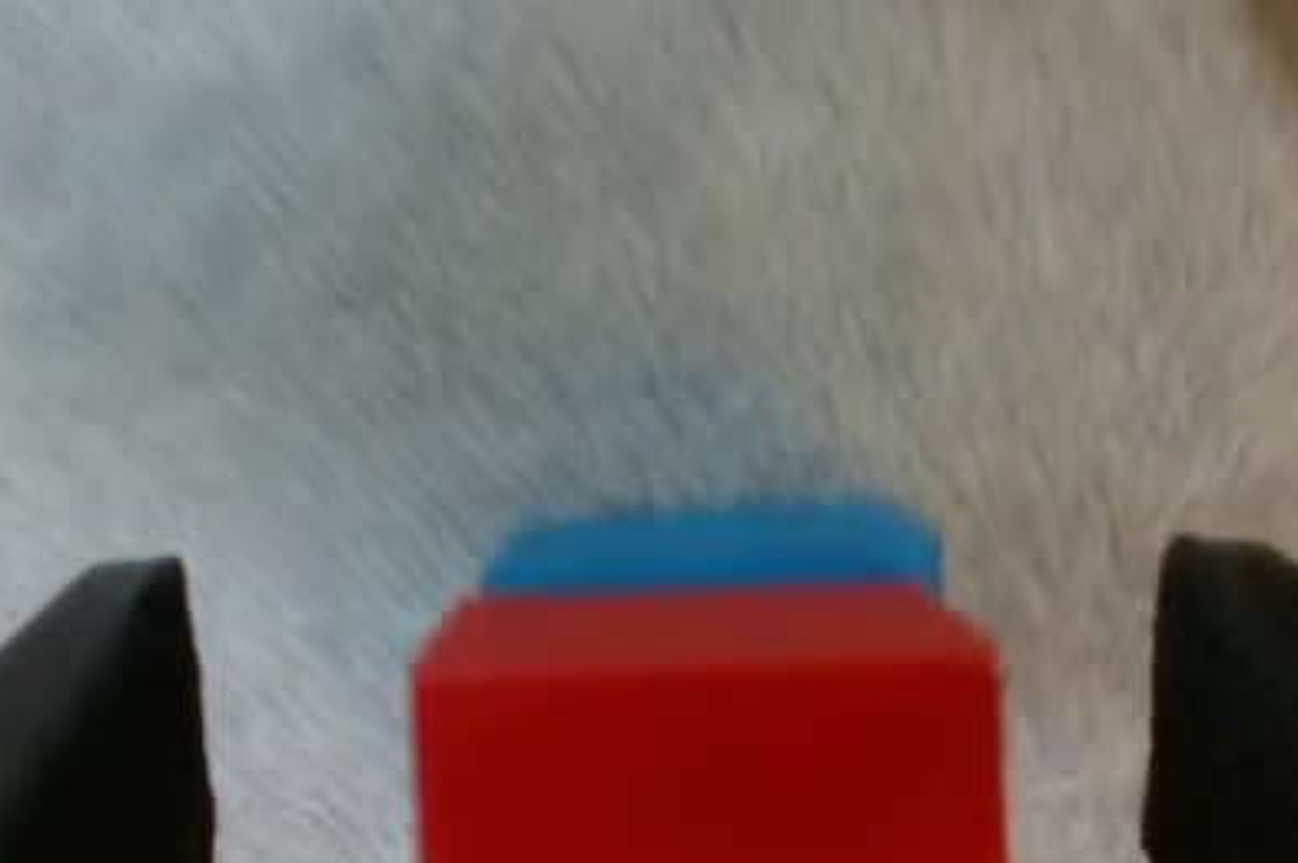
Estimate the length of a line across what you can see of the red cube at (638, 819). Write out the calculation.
True size: about 3.8 cm
Endpoints: (419, 827), (999, 807)
Size in pixels = sqrt((999 - 419)^2 + (827 - 807)^2) = 580 px
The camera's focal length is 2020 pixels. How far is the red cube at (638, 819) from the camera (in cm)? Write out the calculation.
Depth = focal length * true size / size in pixels = 2020 * 3.8 / 580 = 13.2 cm
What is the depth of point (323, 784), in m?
0.211
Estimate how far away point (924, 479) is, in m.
0.212
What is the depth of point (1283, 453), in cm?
21.2
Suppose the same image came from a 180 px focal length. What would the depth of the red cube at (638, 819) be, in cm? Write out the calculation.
Depth = focal length * true size / size in pixels = 180 * 3.8 / 580 = 1.2 cm
